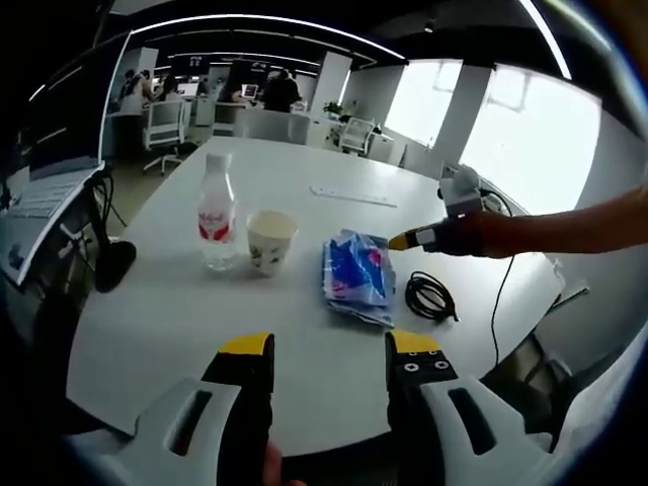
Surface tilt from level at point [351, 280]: 36 degrees
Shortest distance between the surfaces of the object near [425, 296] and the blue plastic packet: 0.02 meters
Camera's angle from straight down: 54 degrees
